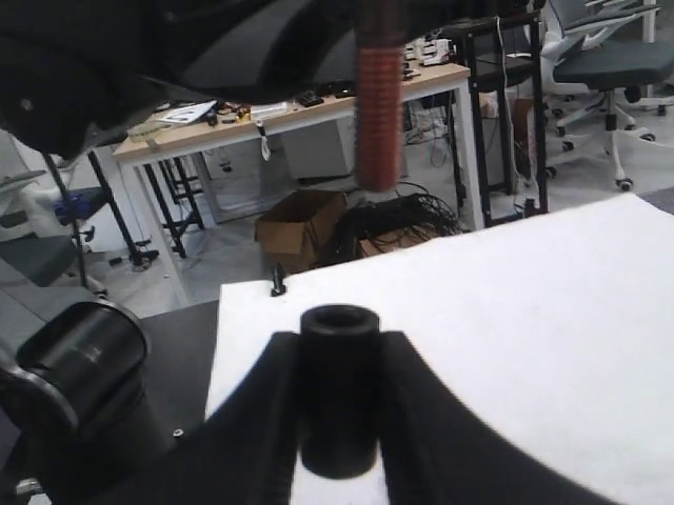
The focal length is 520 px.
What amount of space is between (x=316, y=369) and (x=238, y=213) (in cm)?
298.9

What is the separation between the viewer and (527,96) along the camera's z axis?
2.354 meters

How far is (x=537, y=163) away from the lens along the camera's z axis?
2246mm

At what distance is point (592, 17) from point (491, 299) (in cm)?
229.0

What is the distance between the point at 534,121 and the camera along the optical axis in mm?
2172

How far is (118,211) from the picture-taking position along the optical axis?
2.691 metres

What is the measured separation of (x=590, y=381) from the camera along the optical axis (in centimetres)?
45.1

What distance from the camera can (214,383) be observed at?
21.97 inches

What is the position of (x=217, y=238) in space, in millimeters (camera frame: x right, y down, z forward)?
(-652, 53, 2795)

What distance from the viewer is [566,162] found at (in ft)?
8.838

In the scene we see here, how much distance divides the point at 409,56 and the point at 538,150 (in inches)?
28.48

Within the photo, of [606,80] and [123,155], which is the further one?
[606,80]

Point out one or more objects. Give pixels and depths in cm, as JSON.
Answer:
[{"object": "sleeve", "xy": [339, 387], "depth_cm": 10.7}, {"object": "bolt", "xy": [378, 99], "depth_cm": 9.6}]

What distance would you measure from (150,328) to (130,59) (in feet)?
1.976

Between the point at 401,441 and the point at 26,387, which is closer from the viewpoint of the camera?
the point at 401,441

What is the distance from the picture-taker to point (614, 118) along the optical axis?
99.95 inches

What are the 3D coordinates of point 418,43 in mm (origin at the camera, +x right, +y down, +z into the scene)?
(300, -689, 1932)

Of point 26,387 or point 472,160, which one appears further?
point 472,160
